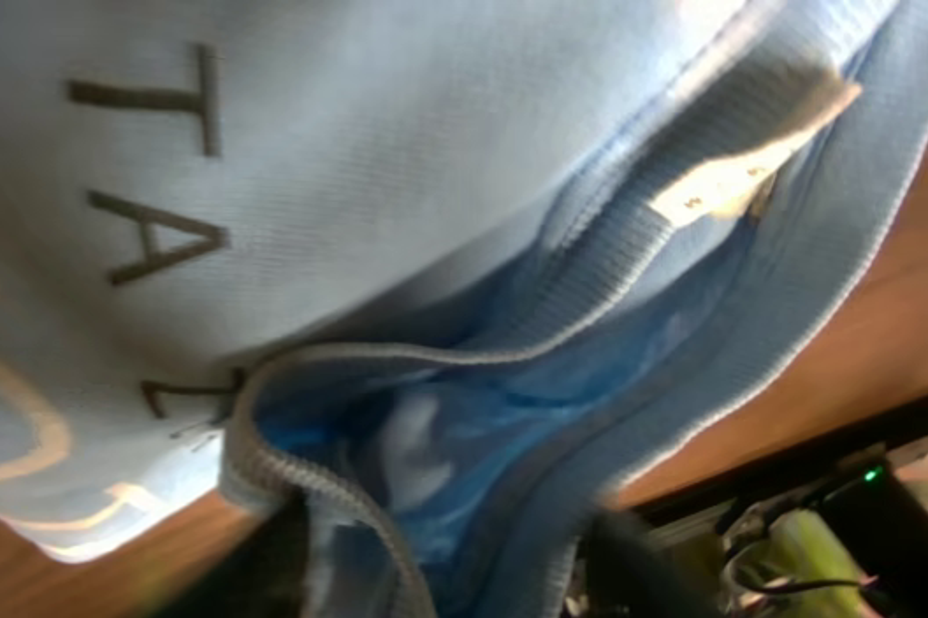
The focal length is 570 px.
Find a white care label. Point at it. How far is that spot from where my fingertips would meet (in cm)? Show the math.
Where the fingertips would meet: at (445, 519), depth ≈ 9.5 cm
White care label: at (714, 190), depth ≈ 8.1 cm
Ahead = object depth - fingertip depth = 8.1 - 9.5 = -1.4 cm
Right of the fingertips ≈ 3.9 cm
Down from the fingertips ≈ -5.2 cm
Distance = √(ahead² + right² + down²) = √((-1.4)² + 3.9² + (-5.2)²) = 6.6 cm
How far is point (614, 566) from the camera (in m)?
0.069
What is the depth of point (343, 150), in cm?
6.3
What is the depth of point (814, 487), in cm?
40.9
